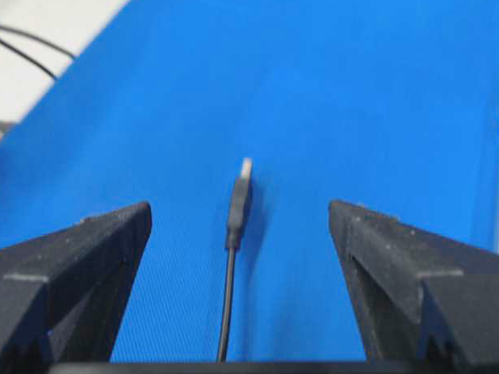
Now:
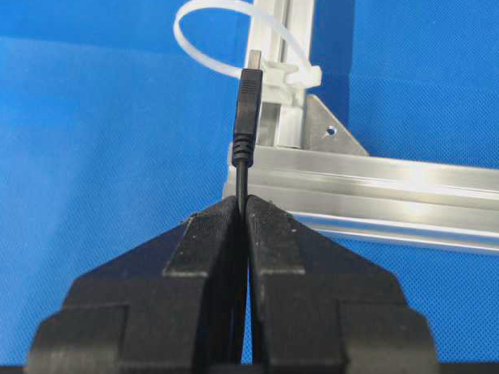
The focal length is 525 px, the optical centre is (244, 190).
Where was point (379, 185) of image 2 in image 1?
out of view
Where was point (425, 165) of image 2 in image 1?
out of view
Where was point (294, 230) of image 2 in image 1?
on the gripper
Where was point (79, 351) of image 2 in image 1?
out of view
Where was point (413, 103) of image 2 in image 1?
out of view
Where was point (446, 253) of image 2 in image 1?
out of view
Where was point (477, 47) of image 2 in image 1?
out of view
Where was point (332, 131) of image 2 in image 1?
out of view
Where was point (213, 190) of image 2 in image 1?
out of view
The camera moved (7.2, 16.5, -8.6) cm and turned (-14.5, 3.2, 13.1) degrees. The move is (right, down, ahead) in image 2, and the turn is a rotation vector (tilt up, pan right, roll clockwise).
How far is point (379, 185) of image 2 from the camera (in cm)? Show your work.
In image 1: out of view, so can't triangulate
Depth by eye ≈ 21.9 cm
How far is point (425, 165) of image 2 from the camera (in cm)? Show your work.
In image 1: out of view, so can't triangulate
Depth by eye ≈ 21.9 cm
